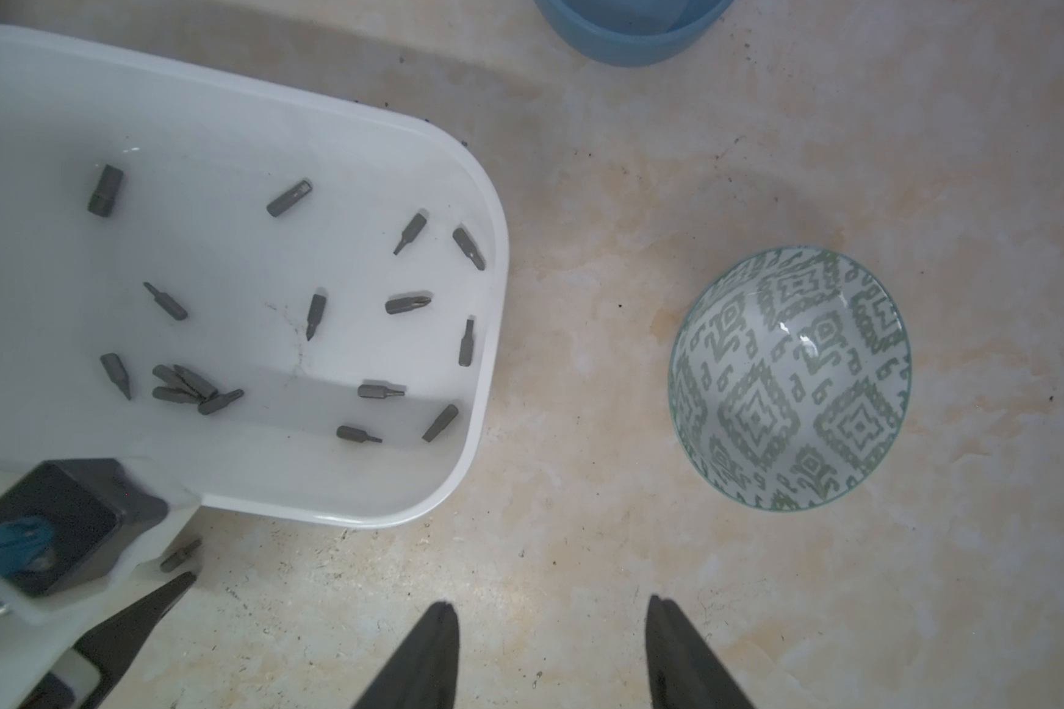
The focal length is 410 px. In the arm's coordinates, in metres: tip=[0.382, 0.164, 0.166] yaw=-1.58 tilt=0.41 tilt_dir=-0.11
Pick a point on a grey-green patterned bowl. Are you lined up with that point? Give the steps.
Grey-green patterned bowl: at (791, 350)
Spot straight below the gripper: (545, 441)
Gap right in the picture ≈ 0.143 m
Gap up in the picture ≈ 0.053 m
Picture right, in the arm's axes = (cos(yaw), sin(yaw)) = (cos(-1.58), sin(-1.58)) = (-0.009, -1.000)
Picture up, in the arm's axes = (-sin(yaw), cos(yaw)) = (1.000, -0.009)
Move = gap right × picture right + gap up × picture up = 0.143 × (-0.009, -1.000) + 0.053 × (1.000, -0.009) = (0.052, -0.143) m
New position = tip + move = (0.382, 0.164) + (0.052, -0.143) = (0.434, 0.021) m
Length of the move = √(0.052² + (-0.143)²) = 0.152 m
Lined up (within 0.02 m)? 0.152 ≥ 0.02, so no
